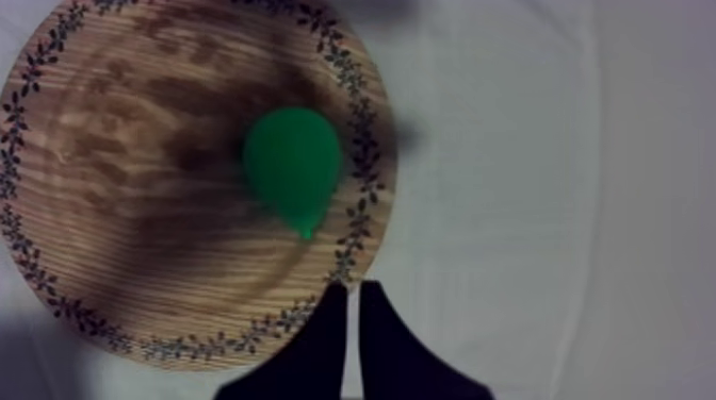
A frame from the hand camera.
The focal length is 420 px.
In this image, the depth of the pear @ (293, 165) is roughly 0.237 meters.
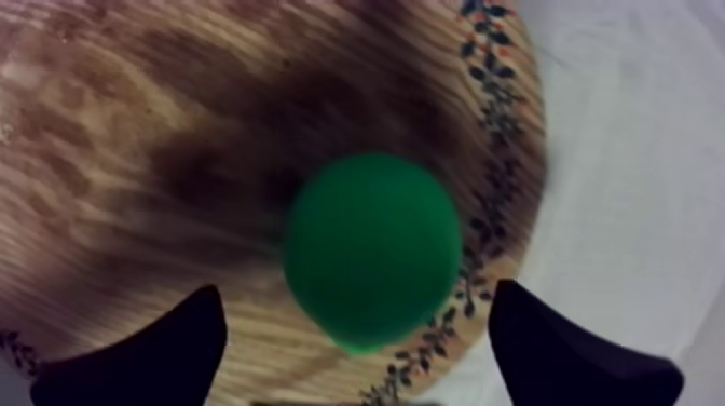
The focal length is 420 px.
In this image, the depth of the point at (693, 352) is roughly 0.269 meters.
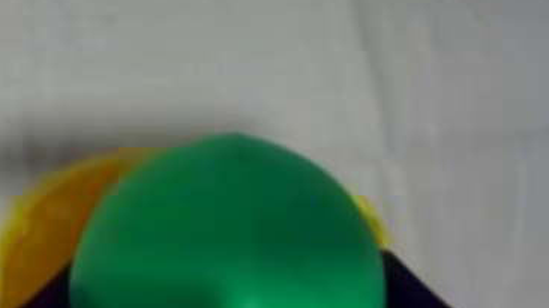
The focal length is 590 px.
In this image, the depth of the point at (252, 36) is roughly 0.390 meters.
